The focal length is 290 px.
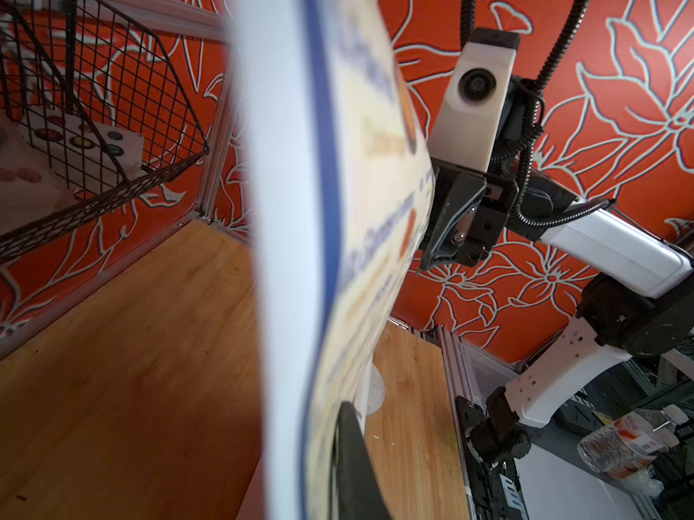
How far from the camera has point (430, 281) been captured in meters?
0.810

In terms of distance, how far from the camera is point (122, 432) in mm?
359

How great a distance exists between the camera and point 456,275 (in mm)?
790

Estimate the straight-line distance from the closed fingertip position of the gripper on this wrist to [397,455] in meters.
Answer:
0.509

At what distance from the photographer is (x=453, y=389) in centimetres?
70.9

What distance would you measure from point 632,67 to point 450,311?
0.601m

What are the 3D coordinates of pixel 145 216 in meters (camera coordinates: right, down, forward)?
(-0.400, -0.080, 0.560)

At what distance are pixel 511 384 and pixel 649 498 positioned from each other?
60.1 cm

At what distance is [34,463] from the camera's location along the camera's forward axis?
0.306m

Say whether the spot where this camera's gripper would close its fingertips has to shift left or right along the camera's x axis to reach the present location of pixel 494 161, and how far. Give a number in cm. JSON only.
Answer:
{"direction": "right", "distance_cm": 12.7}

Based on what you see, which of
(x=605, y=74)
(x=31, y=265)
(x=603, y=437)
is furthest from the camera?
(x=603, y=437)

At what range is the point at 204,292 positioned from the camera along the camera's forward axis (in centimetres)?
56.6

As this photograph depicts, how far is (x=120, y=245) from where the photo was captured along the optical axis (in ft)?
1.722

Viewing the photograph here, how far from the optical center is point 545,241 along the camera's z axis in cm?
32.9

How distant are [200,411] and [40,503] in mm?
163

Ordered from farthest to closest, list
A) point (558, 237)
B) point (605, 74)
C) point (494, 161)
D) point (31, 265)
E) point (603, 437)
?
point (603, 437)
point (605, 74)
point (31, 265)
point (558, 237)
point (494, 161)

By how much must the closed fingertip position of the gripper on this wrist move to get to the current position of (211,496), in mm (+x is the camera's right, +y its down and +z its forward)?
(-164, 224, 262)

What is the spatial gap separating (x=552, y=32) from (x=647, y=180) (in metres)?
0.354

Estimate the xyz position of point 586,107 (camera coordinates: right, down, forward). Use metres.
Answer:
(0.458, -0.275, 0.567)

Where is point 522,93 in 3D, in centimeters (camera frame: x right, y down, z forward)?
(12.5, -11.1, 20.9)

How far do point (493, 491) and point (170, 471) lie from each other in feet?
1.798

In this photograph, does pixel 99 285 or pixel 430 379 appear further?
pixel 430 379

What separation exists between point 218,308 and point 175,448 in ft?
0.751

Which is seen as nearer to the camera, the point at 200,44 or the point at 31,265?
the point at 31,265

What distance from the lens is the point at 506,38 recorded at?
18.5 centimetres

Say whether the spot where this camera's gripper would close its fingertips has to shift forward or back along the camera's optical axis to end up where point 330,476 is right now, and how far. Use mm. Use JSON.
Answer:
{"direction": "back", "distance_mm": 24}
